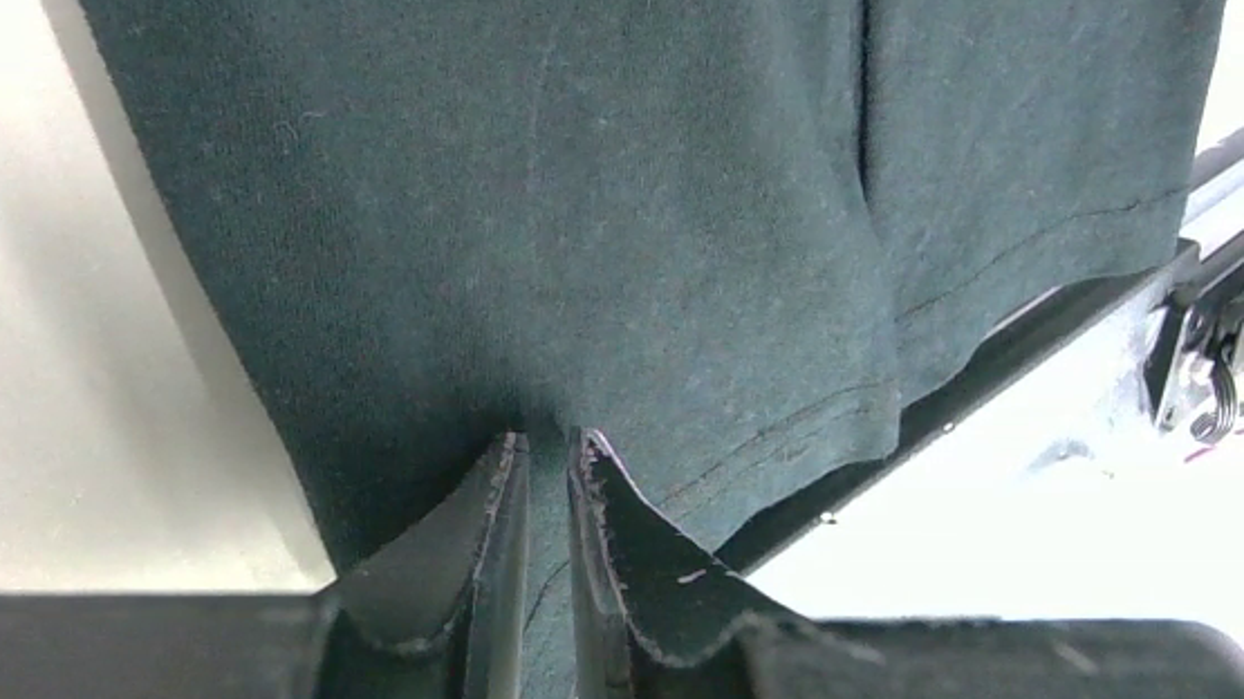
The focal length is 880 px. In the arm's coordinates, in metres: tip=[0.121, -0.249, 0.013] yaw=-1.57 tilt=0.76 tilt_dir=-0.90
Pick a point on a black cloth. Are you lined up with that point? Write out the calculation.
Black cloth: pixel (523, 99)
Spot straight below the gripper: (542, 449)
Offset right in the picture ≈ -0.003 m
Offset up in the picture ≈ 0.059 m
Picture right, in the arm's axes = (cos(yaw), sin(yaw)) = (cos(-1.57), sin(-1.57)) = (0.001, -1.000)
Picture up, in the arm's axes = (-sin(yaw), cos(yaw)) = (1.000, 0.001)
Move = offset right × picture right + offset up × picture up = -0.003 × (0.001, -1.000) + 0.059 × (1.000, 0.001) = (0.059, 0.003) m
Goal = tip + move = (0.121, -0.249) + (0.059, 0.003) = (0.180, -0.246) m
Length of the move = √(0.059² + 0.003²) = 0.059 m
Lined up (within 0.02 m)? 0.059 ≥ 0.02, so no
